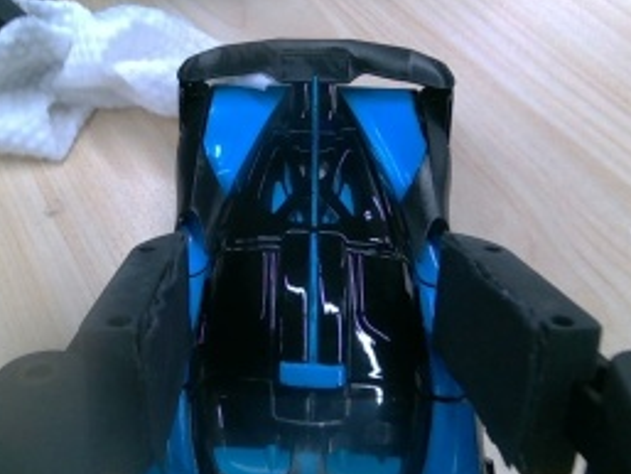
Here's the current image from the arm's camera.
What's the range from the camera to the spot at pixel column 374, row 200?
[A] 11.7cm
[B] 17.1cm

A

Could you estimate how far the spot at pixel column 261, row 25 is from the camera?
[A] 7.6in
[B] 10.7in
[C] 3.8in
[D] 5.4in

A

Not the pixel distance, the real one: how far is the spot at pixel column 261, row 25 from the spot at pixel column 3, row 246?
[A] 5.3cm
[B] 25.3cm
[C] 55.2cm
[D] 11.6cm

D

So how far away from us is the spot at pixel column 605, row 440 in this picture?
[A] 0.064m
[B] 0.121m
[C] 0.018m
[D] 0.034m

A

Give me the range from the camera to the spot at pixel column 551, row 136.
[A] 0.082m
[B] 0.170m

B

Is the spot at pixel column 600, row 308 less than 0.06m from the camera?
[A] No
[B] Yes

A

